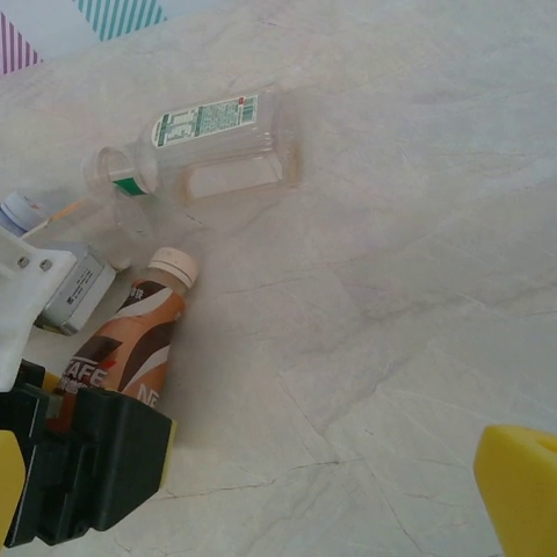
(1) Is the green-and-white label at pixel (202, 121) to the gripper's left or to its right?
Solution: From what I can see, left.
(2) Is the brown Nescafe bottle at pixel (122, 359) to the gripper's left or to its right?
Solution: From what I can see, left.
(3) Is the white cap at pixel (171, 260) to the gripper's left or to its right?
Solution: From what I can see, left.
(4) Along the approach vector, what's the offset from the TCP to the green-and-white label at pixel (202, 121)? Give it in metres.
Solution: 0.247 metres more.
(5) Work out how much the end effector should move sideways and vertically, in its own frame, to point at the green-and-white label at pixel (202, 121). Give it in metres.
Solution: It's 0.027 metres left and 0.034 metres up in the gripper's frame.
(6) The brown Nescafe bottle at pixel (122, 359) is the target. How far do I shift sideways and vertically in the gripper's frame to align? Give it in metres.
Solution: In the tool frame, pointing the fingers straight at the brown Nescafe bottle at pixel (122, 359) calls for a shift of 0.070 metres left and 0.086 metres down.
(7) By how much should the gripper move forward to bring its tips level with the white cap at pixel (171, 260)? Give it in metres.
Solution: Looks like 0.213 metres.
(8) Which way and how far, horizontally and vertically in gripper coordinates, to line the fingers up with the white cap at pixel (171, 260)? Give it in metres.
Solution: The alignment correction needed for the white cap at pixel (171, 260) in the gripper's frame is 0.048 metres left and 0.051 metres down.
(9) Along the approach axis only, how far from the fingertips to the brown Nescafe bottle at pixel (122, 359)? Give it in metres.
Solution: Roughly 0.150 metres.
